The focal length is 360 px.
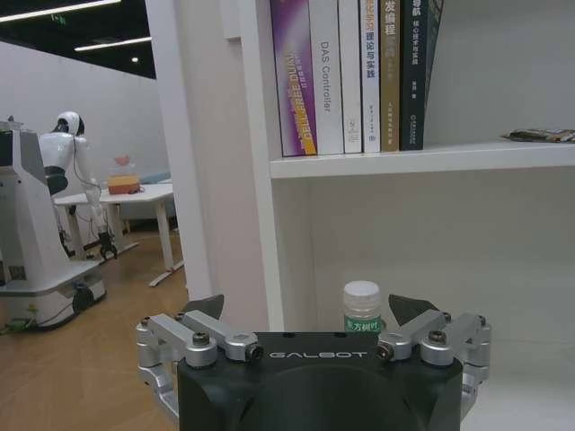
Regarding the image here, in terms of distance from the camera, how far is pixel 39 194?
2.184m

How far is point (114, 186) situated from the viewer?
2963 mm

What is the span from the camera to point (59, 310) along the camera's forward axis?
226.9cm

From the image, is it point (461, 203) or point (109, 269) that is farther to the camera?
point (109, 269)

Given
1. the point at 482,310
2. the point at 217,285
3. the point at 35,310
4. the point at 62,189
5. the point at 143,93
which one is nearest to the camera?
the point at 482,310

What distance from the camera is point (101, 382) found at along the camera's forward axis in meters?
1.732

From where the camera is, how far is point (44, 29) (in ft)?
17.198

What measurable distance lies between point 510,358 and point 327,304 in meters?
0.306

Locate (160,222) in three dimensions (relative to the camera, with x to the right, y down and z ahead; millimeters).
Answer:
(-1055, 5, 2915)

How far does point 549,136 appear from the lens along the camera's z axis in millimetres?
363

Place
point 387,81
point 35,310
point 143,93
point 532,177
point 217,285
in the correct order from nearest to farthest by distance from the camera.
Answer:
1. point 387,81
2. point 532,177
3. point 217,285
4. point 35,310
5. point 143,93

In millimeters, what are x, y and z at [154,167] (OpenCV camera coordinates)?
(-1847, -749, 4854)

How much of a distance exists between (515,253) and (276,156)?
435 millimetres

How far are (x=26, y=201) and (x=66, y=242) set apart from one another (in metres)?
1.084

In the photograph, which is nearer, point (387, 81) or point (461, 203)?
point (387, 81)

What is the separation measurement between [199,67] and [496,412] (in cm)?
68.8

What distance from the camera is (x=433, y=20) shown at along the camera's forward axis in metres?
0.448

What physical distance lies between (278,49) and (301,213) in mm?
231

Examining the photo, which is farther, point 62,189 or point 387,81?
point 62,189

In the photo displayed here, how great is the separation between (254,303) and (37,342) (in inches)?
83.64

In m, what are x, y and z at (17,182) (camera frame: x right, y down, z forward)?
(-1.583, -0.229, 2.048)

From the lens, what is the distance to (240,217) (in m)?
0.659

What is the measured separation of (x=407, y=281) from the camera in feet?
2.016
